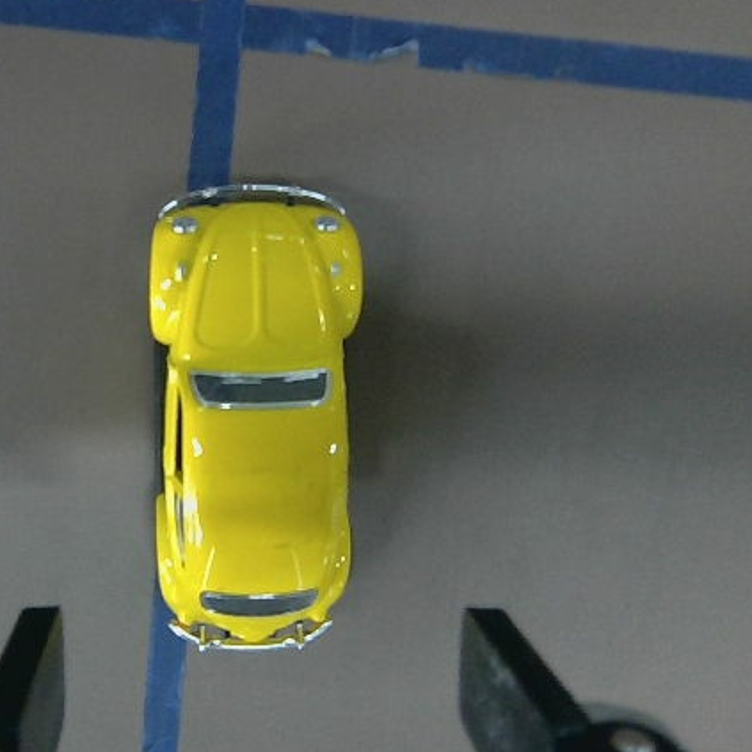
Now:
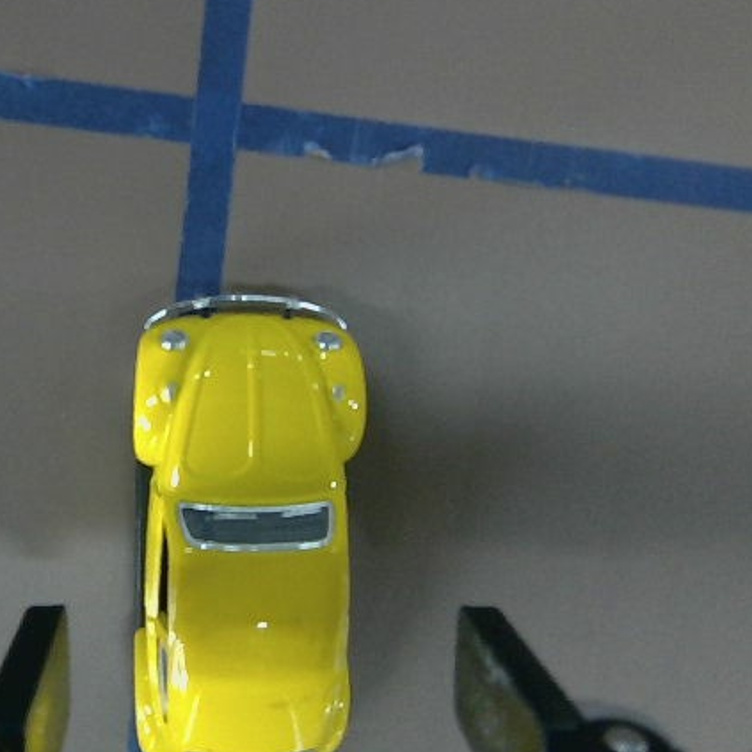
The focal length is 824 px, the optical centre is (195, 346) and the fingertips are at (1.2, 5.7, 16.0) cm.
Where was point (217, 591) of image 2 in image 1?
[226, 446]
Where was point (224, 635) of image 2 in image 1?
[233, 485]
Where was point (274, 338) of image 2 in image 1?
[277, 223]
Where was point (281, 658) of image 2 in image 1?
[284, 504]
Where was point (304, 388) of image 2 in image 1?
[305, 267]
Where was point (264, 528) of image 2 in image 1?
[267, 391]
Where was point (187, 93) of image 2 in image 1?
out of view
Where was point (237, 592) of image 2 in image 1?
[244, 446]
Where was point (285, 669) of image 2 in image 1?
[287, 514]
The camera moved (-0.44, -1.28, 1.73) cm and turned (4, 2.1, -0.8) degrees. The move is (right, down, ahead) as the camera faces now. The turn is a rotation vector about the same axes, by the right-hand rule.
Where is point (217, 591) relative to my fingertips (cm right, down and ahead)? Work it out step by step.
Same point in image 1: (226, 446)
Lens distortion: small
Corrected for the turn = (226, 446) rotated by (-4, -2.1, 0.8) degrees = (194, 505)
Parallax in y = 505 - 591 = -86 px
Pixels from centre = 505 - 346 = 159 px
Depth = (focal length * move down - pixels from centre * move ahead) / parallax = (824 * (-1.28) - 159 * 1.73) / (-86) = (-1054.72 - 275.07) / (-86) = -1329.79 / (-86) = 15.5 cm
Right of the camera = (x - centre x) * depth / focal length = (217 - 195) * 15.5 / 824 = 0.4 cm
Down from the camera = (y - centre y) * depth / focal length = (591 - 346) * 15.5 / 824 = 4.6 cm
From the fingertips = (right, down, depth) - fingertips = (0.4, 4.6, 15.5) - (1.2, 5.7, 16.0) = (-0.8, -1.1, -0.5) cm
Between the fingers? maybe
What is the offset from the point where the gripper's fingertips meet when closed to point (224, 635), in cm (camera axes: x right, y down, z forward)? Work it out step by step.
Same point in image 1: (233, 485)
Lens distortion: small
Corrected for the turn = (233, 485) rotated by (-4, -2.1, 0.8) degrees = (201, 545)
Parallax in y = 545 - 635 = -90 px
Pixels from centre = 545 - 346 = 199 px
Depth = (focal length * move down - pixels from centre * move ahead) / parallax = (824 * (-1.28) - 199 * 1.73) / (-90) = (-1054.72 - 344.27) / (-90) = -1398.99 / (-90) = 15.5 cm
Right of the camera = (x - centre x) * depth / focal length = (224 - 195) * 15.5 / 824 = 0.5 cm
Down from the camera = (y - centre y) * depth / focal length = (635 - 346) * 15.5 / 824 = 5.4 cm
From the fingertips = (right, down, depth) - fingertips = (0.5, 5.4, 15.5) - (1.2, 5.7, 16.0) = (-0.7, -0.3, -0.5) cm
Between the fingers? yes
